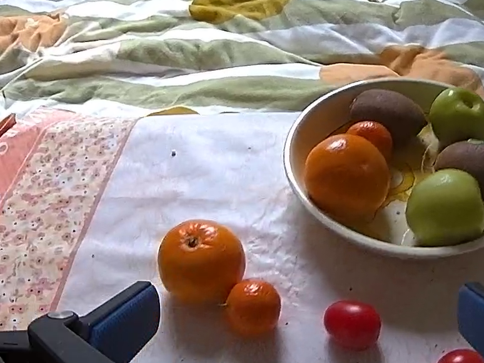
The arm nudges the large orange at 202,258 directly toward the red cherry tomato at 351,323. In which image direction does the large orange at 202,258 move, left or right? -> Right.
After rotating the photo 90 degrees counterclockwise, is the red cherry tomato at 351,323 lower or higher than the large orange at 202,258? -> Higher.
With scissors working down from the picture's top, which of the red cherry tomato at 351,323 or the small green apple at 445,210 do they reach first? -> The small green apple.
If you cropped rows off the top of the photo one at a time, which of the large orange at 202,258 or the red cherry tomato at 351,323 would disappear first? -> The large orange.
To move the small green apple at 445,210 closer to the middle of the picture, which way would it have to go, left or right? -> Left.
